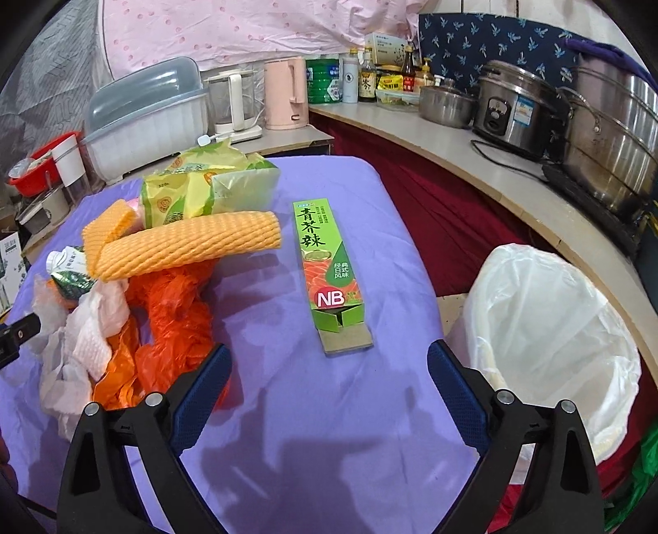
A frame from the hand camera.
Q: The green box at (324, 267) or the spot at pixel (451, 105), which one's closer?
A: the green box at (324, 267)
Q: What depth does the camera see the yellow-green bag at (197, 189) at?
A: around 19.7 centimetres
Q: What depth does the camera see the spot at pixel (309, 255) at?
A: around 21.5 centimetres
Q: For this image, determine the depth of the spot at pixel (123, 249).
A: around 12.9 centimetres
